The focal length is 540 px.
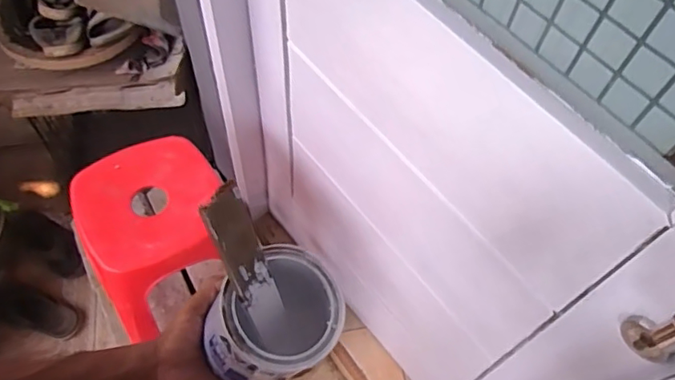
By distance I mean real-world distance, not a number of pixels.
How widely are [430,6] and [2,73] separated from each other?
1.18 meters

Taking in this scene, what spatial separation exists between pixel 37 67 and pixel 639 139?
1299mm

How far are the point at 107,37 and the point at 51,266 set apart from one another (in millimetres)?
742

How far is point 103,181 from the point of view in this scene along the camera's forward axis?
989 mm

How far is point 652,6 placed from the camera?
0.40 m

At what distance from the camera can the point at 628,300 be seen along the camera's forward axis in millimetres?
560

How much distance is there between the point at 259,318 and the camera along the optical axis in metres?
0.46

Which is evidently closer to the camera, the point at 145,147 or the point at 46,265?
the point at 145,147

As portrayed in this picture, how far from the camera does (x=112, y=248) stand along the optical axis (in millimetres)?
934

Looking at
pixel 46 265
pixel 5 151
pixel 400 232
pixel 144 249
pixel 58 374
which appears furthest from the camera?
pixel 5 151

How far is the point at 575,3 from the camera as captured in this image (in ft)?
1.49

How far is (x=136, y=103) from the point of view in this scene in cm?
131.1

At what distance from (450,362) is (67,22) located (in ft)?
3.94

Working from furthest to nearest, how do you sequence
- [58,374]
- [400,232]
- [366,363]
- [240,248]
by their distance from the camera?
[366,363] → [400,232] → [58,374] → [240,248]

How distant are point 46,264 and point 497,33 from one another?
1510 millimetres

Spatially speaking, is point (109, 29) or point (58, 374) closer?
point (58, 374)

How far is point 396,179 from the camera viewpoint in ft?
3.13

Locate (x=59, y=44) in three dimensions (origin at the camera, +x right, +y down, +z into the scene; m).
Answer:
(-0.640, -0.335, 1.253)

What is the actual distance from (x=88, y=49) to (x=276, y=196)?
22.33 inches

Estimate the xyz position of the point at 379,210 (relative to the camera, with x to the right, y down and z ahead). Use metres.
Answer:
(0.081, 0.039, 1.045)

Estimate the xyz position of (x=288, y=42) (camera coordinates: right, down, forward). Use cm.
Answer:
(-8.3, -25.0, 91.9)

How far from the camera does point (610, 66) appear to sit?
0.46 meters

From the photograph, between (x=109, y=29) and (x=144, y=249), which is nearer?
(x=144, y=249)
